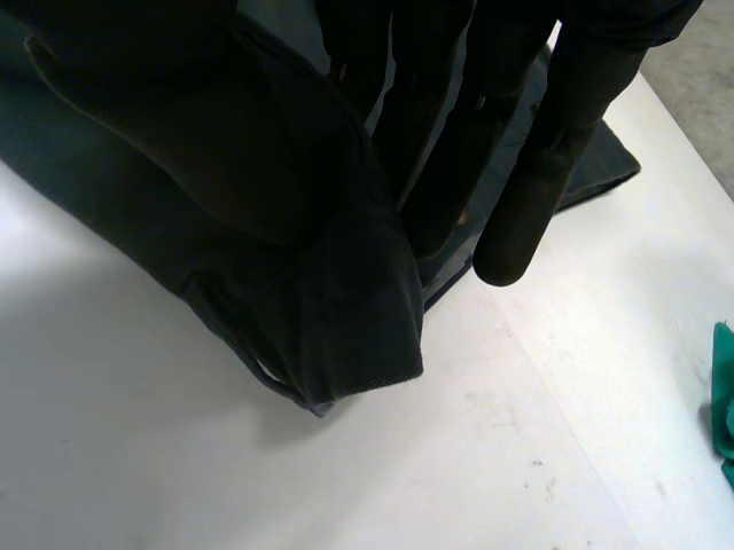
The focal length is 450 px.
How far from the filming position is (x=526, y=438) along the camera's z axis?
204mm

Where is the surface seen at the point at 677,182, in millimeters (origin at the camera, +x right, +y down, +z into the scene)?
(337, -95, 481)

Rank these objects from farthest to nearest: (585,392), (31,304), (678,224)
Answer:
(678,224)
(585,392)
(31,304)

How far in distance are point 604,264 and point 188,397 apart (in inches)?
11.11

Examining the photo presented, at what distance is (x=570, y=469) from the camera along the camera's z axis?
0.21m

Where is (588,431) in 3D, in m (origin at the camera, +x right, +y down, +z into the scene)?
(0.115, 0.082, 0.229)

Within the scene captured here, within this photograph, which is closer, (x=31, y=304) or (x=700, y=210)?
(x=31, y=304)

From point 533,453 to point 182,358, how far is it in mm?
156

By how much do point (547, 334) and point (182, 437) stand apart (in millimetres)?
189

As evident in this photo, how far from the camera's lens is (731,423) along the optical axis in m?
0.27

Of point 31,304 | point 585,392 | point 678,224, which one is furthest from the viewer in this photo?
point 678,224

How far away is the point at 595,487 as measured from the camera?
0.701ft

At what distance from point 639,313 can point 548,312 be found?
101 millimetres

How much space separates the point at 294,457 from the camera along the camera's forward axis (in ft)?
0.49

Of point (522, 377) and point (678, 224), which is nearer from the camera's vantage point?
point (522, 377)

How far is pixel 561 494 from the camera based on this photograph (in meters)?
0.20

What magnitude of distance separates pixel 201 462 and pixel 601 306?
0.827 ft

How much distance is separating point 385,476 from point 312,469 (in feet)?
0.10

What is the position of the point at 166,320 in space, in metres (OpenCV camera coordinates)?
(-0.064, 0.016, 0.147)

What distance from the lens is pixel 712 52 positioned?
1.812 feet

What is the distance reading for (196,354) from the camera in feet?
0.48

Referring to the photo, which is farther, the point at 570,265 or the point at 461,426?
the point at 570,265

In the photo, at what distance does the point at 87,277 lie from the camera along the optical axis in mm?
140
